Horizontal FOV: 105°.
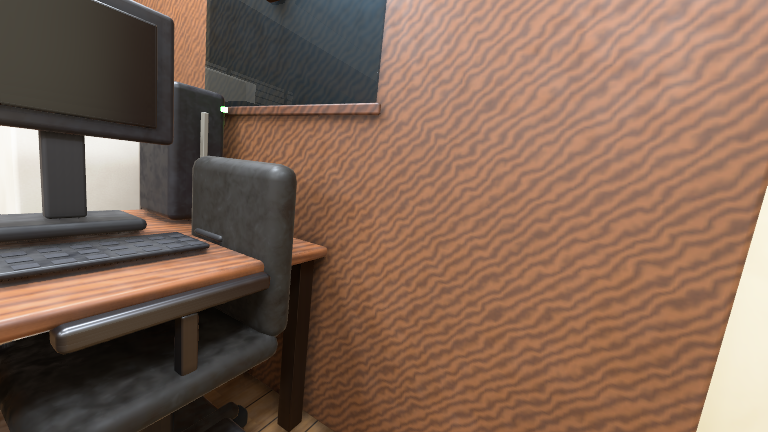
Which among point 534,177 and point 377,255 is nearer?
point 534,177

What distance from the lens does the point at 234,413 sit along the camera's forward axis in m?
1.097

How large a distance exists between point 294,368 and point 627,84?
4.319ft

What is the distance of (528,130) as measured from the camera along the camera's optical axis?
0.764 metres

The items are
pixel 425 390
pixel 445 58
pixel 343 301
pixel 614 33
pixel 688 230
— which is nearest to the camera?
pixel 688 230

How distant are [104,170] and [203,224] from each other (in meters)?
0.911

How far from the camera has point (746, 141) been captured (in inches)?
22.61

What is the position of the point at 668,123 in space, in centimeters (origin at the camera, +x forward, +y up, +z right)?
(62.9, 19.4, 59.6)

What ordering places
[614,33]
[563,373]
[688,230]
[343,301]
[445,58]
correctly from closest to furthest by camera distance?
[688,230], [614,33], [563,373], [445,58], [343,301]

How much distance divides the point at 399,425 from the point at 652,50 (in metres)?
1.247

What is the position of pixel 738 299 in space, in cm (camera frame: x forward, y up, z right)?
(104.4, -29.1, 123.3)

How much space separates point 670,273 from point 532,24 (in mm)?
655

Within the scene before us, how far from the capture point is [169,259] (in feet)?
2.699

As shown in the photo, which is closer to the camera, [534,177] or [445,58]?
[534,177]

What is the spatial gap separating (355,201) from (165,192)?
79.3 cm

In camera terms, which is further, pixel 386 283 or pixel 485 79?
pixel 386 283

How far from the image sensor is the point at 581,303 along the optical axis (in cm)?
73.0

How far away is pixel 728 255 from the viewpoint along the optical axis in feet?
1.958

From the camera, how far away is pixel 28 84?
76.6 cm

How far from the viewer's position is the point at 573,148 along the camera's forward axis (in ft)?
2.353

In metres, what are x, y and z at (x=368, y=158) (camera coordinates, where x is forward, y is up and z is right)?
(1.018, 0.195, -0.053)

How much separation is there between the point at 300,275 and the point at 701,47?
1184mm

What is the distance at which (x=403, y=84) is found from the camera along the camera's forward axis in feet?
3.063
